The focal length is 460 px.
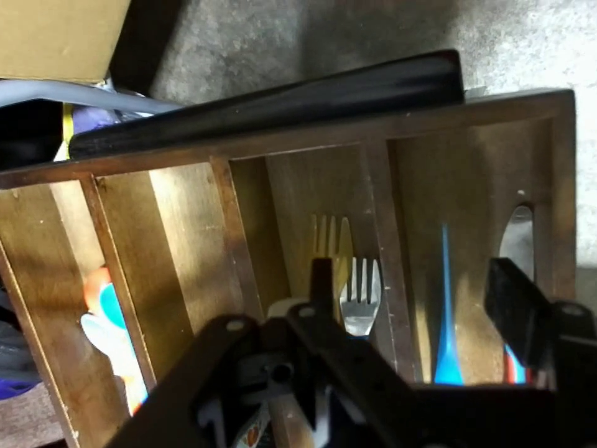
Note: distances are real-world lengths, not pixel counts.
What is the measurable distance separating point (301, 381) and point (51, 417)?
941mm

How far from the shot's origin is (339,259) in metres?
0.238

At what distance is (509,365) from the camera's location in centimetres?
22.2

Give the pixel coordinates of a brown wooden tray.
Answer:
[385, 249]

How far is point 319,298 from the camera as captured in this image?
0.132m

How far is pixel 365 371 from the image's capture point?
3.57 inches

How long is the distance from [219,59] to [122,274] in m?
0.812

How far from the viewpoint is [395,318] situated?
0.198 meters

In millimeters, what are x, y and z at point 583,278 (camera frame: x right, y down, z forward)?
(549, 105, 845)

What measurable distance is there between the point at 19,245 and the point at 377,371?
24.7 centimetres

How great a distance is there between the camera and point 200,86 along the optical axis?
38.84 inches

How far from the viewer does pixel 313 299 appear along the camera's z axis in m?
0.132

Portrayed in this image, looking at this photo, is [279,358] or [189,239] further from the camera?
[189,239]

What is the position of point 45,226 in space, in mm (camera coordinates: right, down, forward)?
(-148, 1, 280)

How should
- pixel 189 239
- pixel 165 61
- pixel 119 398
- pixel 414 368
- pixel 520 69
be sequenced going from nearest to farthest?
1. pixel 414 368
2. pixel 189 239
3. pixel 119 398
4. pixel 520 69
5. pixel 165 61

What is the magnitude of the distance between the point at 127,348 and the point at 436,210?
0.206 metres

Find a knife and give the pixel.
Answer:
(518, 239)

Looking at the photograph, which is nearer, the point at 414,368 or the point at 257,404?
the point at 257,404

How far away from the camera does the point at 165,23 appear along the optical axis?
0.982m
